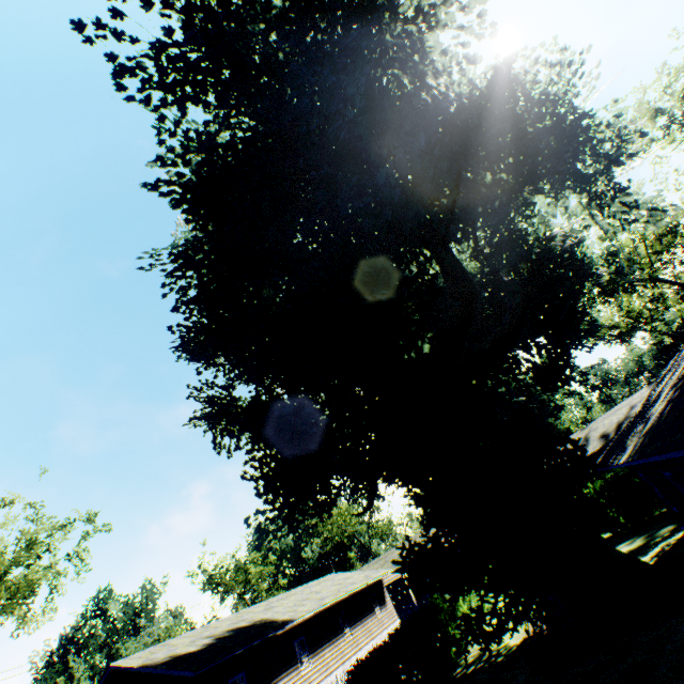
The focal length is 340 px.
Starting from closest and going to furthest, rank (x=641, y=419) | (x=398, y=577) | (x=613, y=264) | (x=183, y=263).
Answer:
(x=641, y=419) < (x=183, y=263) < (x=613, y=264) < (x=398, y=577)

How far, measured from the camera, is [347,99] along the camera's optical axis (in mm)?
10656

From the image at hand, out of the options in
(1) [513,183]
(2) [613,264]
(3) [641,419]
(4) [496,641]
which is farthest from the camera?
(2) [613,264]

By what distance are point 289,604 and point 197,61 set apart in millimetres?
30640

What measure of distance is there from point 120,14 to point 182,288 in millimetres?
10882

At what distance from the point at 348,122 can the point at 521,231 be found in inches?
381

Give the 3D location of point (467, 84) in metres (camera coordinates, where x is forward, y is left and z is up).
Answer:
(12.04, -4.42, 9.05)

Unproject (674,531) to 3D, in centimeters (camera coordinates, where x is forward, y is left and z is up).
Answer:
(1566, -1524, -868)

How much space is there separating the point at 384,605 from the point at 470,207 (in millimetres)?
32130

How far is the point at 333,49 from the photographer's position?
25.1ft

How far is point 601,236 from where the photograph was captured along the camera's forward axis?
28891 mm

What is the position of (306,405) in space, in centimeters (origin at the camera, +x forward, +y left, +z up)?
(1708, 179, -318)

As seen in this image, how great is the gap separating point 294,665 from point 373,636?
892 cm

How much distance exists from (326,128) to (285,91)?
3162mm

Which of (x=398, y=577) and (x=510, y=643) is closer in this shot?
(x=510, y=643)

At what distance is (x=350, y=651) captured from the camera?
77.8 ft

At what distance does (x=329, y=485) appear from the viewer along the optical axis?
1977 centimetres

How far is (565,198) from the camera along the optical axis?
13.2 metres

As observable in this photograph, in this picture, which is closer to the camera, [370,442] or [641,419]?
[641,419]

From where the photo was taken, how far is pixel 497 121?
12266 mm

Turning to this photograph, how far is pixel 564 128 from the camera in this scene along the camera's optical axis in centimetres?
1388

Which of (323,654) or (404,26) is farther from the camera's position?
(323,654)

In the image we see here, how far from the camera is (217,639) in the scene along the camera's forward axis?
62.5 feet
